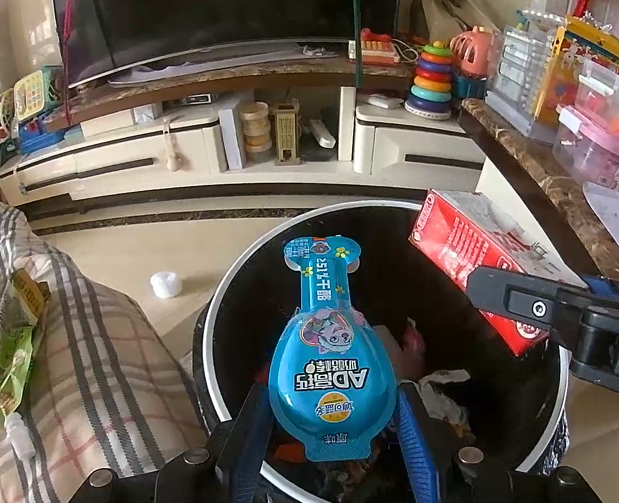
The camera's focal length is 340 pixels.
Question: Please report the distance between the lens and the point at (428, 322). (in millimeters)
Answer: 272 mm

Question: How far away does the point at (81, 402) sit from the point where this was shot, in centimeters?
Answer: 14.6 cm

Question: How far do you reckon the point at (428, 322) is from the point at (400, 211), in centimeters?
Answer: 10.5 cm

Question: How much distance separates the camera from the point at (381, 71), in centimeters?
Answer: 84.7 cm

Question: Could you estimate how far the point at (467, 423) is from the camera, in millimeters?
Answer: 196 mm

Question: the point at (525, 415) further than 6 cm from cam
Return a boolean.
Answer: true

